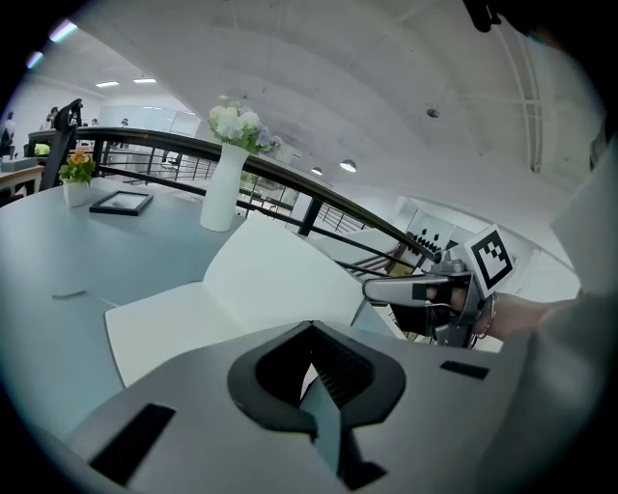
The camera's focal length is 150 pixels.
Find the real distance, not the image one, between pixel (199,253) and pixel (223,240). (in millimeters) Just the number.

95

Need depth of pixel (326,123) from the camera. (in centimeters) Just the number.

294.8

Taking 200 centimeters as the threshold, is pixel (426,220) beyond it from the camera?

Yes.

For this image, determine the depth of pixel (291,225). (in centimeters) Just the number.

83.6

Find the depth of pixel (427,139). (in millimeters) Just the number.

2164

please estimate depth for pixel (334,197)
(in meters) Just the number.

0.748

